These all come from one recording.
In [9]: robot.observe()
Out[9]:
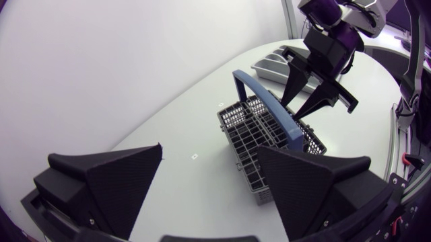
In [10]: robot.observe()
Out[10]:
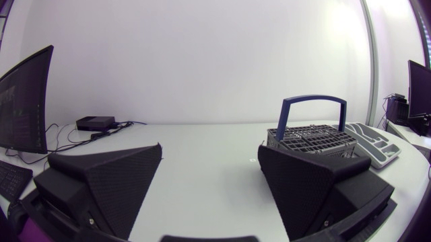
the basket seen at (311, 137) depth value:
11.6 inches
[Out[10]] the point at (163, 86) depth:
30.3 inches
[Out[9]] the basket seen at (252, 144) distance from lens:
10.7 inches
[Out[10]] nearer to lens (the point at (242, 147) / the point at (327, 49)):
the point at (242, 147)
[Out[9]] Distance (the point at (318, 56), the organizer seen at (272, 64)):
18.4 inches
